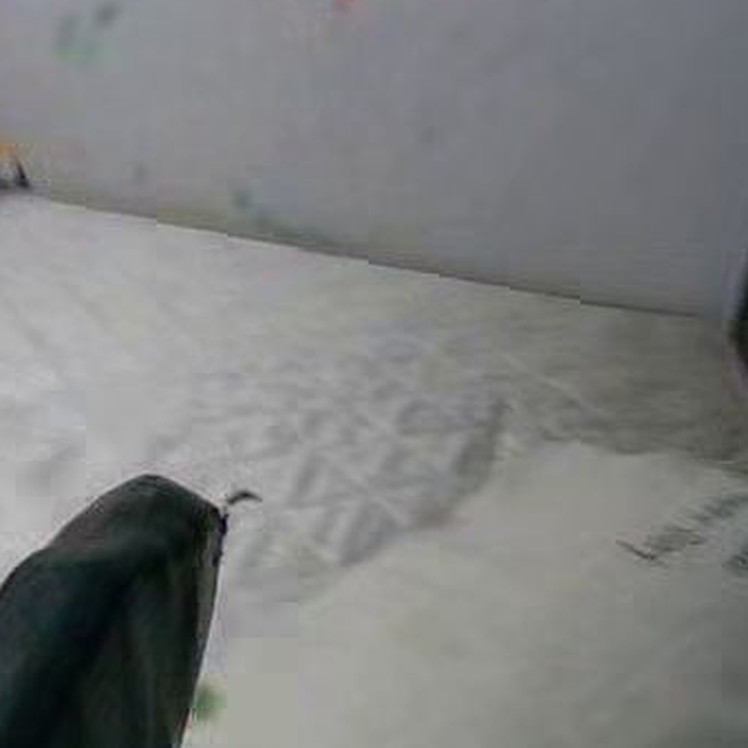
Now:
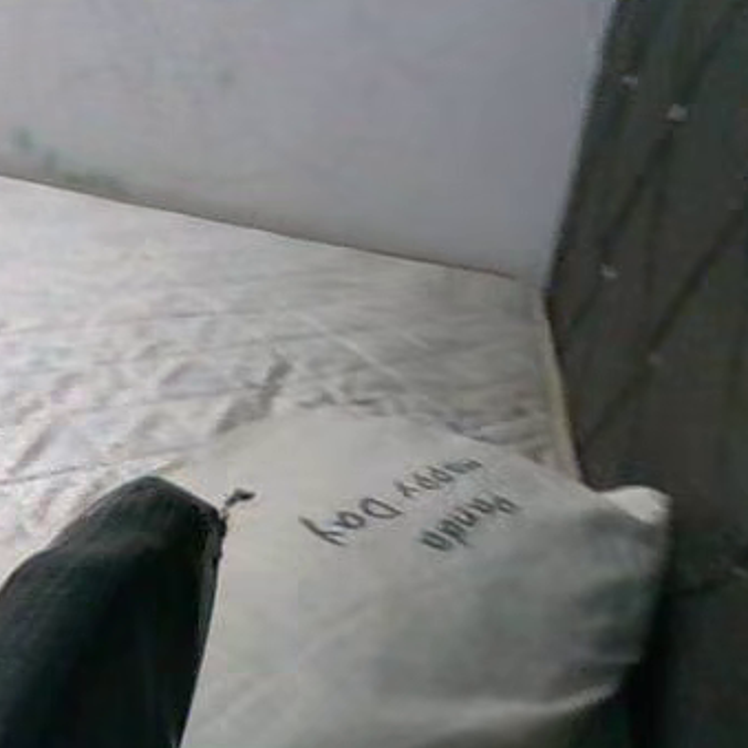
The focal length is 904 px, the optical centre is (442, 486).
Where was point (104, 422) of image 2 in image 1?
[357, 456]
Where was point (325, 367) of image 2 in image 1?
[539, 406]
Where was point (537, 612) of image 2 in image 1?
out of view
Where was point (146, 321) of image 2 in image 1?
[371, 363]
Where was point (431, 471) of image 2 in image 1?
[717, 502]
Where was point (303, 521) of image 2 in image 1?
[621, 544]
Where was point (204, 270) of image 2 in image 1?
[413, 315]
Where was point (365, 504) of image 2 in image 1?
[669, 530]
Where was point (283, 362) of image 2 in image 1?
[501, 402]
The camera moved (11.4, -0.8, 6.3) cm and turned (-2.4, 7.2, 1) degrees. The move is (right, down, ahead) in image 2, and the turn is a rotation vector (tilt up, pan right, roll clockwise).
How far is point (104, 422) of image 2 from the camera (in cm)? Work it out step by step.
Match in image 1: (357, 456)
Lens distortion: small
Corrected for the turn = (357, 456) rotated by (2.4, -7.2, -1) degrees = (239, 420)
Shift in x = 239 - 104 = 135 px
Pixels from centre = 239 - 442 = -203 px
Depth = (focal length * move right - pixels from centre * move ahead) / shift = (904 * 11.4 - (-203) * 6.3) / 135 = (10305.6 - (-1278.9)) / 135 = 11584.5 / 135 = 85.8 cm
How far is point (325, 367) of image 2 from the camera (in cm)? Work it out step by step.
Match in image 1: (539, 406)
Lens distortion: small
Corrected for the turn = (539, 406) rotated by (2.4, -7.2, -1) degrees = (423, 367)
Shift in x = 423 - 325 = 98 px
Pixels from centre = 423 - 442 = -19 px
Depth = (focal length * move right - pixels from centre * move ahead) / shift = (904 * 11.4 - (-19) * 6.3) / 98 = (10305.6 - (-119.7)) / 98 = 10425.3 / 98 = 106.4 cm
